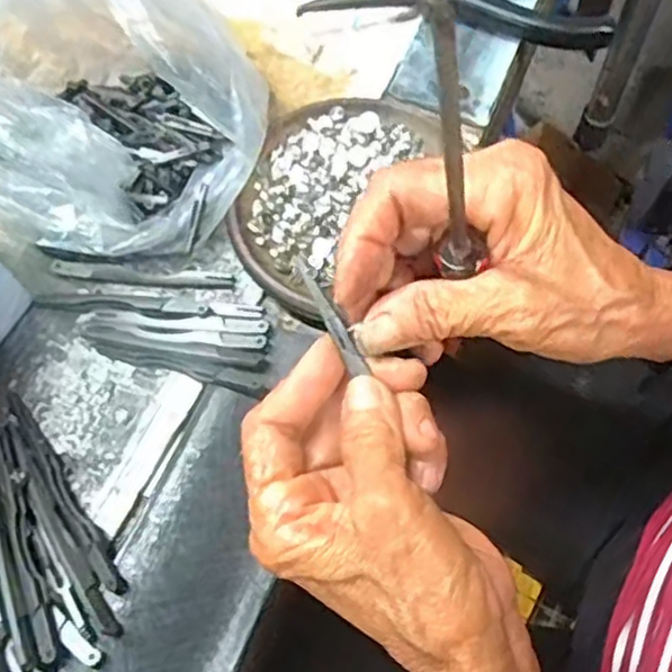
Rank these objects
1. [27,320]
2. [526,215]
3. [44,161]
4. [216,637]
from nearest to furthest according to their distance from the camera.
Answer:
[526,215], [216,637], [44,161], [27,320]

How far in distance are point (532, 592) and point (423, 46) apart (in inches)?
12.74

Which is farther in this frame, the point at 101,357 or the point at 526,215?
the point at 101,357

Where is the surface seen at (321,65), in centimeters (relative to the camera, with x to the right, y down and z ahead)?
(-0.5, -13.2, 40.3)

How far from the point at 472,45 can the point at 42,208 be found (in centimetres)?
22.1

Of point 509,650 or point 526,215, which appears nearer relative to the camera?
point 509,650

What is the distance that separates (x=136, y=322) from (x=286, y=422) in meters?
0.113

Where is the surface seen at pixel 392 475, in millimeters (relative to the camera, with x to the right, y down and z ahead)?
(17, 43, 222)

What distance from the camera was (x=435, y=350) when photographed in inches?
10.50

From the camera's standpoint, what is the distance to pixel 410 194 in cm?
23.8

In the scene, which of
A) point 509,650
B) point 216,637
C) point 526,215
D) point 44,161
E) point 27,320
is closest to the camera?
point 509,650

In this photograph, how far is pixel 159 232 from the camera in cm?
33.6

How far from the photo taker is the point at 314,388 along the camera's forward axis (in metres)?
0.251

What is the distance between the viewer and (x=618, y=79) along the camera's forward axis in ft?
3.288

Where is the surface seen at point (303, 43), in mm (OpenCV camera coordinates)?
(-14, -144, 409)

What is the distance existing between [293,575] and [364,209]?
117 mm

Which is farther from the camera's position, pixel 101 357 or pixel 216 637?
pixel 101 357

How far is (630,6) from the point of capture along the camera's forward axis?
90.7 centimetres

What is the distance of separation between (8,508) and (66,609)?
0.046m

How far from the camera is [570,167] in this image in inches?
42.40

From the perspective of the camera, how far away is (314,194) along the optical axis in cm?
35.2

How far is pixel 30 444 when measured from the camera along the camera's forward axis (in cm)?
31.3

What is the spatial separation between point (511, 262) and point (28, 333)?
0.706 ft
